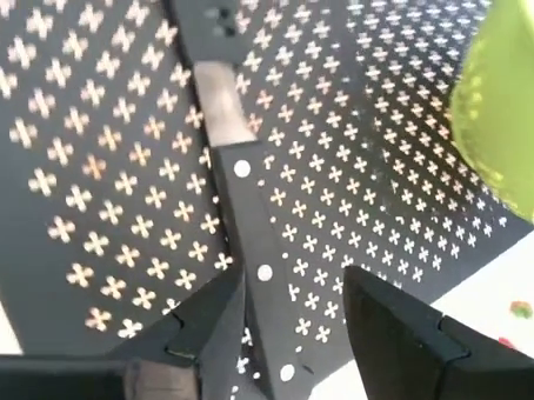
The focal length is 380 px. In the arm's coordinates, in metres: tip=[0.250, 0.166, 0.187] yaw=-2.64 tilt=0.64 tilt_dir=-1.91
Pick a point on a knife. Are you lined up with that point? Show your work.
Knife: at (253, 277)
Going straight down, the gripper lands at: (231, 271)
Error right in the picture ~ 0.005 m
Error up in the picture ~ -0.002 m
Picture right, in the arm's axes = (cos(yaw), sin(yaw)) = (cos(-2.64), sin(-2.64)) = (-0.877, -0.481)
Picture up, in the arm's axes = (-sin(yaw), cos(yaw)) = (0.481, -0.877)
Move = error right * picture right + error up * picture up = 0.005 * (-0.877, -0.481) + (-0.002) * (0.481, -0.877) = (-0.005, -0.001) m
New position = tip + move = (0.250, 0.166) + (-0.005, -0.001) = (0.245, 0.165) m
Length of the move = sqrt((-0.005)**2 + (-0.001)**2) = 0.005 m
Lined up (within 0.02 m)? 0.005 < 0.02, so yes
